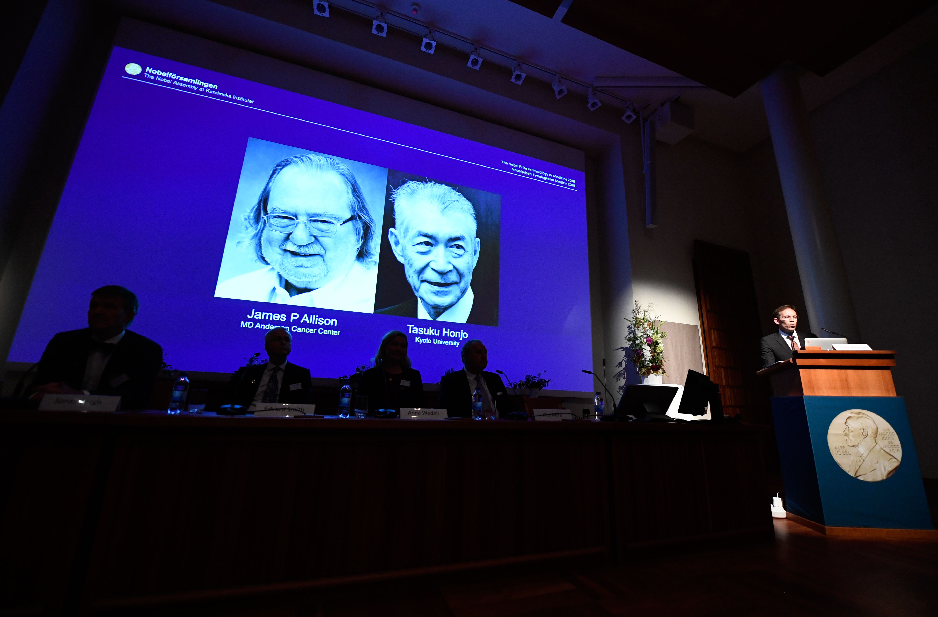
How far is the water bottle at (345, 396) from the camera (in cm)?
193.4
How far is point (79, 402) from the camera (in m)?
1.306
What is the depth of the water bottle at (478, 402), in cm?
199.4
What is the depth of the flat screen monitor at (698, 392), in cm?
232.2
